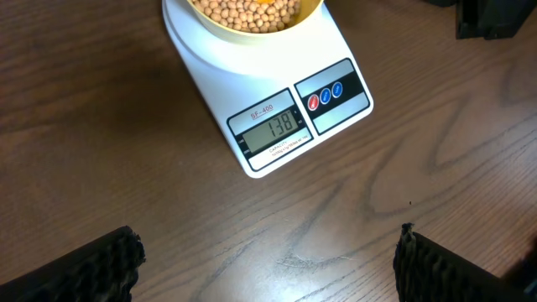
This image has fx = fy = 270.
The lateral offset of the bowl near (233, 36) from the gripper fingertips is 2.7cm left.
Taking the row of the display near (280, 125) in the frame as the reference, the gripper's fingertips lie below it.
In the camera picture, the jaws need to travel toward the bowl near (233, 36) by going up.
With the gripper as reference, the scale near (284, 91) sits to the right.
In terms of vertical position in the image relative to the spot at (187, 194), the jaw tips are further down.
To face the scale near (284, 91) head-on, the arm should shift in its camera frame up.
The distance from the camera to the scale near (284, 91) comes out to 25.5cm.
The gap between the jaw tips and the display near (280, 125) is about 17.0cm.
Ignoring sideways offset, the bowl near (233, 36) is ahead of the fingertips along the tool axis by 14.6cm.
